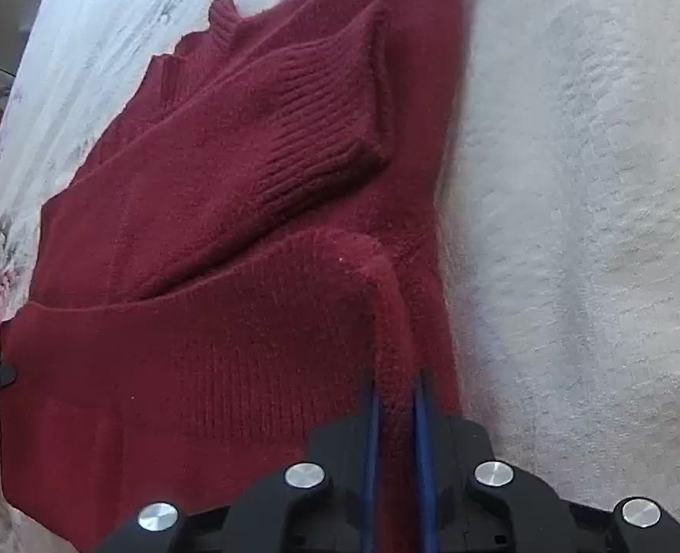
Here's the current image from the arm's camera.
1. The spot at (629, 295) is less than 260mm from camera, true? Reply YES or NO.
YES.
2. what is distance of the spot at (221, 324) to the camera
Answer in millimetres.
193mm.
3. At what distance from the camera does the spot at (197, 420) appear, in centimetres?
20.2cm.
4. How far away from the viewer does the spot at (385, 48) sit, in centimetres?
17.6cm.
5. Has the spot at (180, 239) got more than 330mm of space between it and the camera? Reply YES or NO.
NO.
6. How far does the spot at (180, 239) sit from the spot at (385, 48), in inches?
5.4in.
